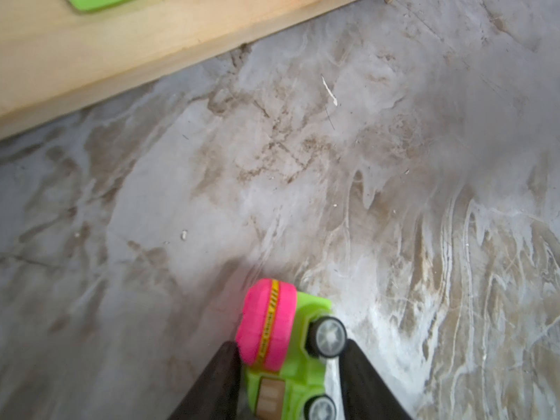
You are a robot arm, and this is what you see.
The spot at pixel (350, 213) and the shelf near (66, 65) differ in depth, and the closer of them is the shelf near (66, 65).
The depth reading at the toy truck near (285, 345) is 7.8 centimetres.
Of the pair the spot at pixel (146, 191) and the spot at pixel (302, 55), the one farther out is the spot at pixel (302, 55).
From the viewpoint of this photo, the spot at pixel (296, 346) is 8.1 centimetres away.
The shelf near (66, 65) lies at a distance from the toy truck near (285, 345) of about 11.1 centimetres.
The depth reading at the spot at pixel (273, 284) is 8.6 centimetres.
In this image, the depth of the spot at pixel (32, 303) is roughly 8.2 centimetres.
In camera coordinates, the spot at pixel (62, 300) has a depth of 8.4 centimetres.
